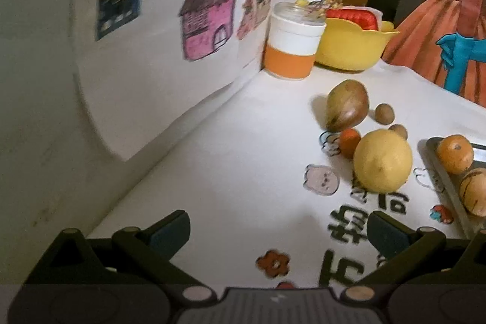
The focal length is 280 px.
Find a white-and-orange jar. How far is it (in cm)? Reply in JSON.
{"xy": [293, 45], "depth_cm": 38.4}
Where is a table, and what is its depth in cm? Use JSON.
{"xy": [239, 156], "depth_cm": 25.4}
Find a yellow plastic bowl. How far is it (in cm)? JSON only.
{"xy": [351, 47], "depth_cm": 43.9}
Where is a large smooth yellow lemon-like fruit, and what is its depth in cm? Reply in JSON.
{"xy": [383, 160], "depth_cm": 21.6}
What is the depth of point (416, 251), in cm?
7.9
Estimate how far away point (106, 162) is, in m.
0.162
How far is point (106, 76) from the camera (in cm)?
13.8
